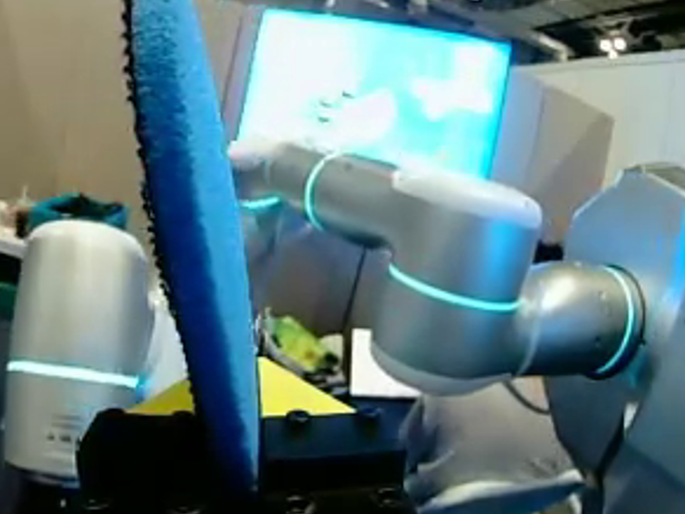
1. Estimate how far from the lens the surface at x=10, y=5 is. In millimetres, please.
In camera coordinates, the surface at x=10, y=5 has a depth of 1968 millimetres.
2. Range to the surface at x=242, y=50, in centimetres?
The depth of the surface at x=242, y=50 is 216.3 centimetres.
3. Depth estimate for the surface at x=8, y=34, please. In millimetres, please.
The surface at x=8, y=34 is at a depth of 2007 millimetres.
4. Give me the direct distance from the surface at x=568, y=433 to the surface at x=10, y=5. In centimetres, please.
Between the surface at x=568, y=433 and the surface at x=10, y=5, the distance is 292.5 centimetres.
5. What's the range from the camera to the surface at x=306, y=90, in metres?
The surface at x=306, y=90 has a depth from the camera of 1.925 metres.
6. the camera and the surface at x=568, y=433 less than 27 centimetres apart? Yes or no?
no
